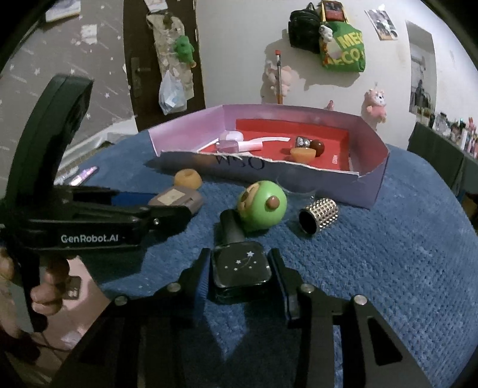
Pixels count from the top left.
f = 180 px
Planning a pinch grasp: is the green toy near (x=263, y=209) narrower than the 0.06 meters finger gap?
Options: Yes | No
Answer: Yes
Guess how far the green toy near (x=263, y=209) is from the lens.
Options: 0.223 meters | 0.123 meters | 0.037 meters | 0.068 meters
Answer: 0.123 meters
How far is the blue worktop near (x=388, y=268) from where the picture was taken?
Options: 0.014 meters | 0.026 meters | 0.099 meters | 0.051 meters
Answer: 0.099 meters
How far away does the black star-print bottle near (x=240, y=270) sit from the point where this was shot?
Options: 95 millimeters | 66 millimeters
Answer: 95 millimeters
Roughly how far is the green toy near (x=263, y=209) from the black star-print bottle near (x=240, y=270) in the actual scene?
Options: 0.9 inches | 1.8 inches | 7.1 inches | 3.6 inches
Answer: 1.8 inches
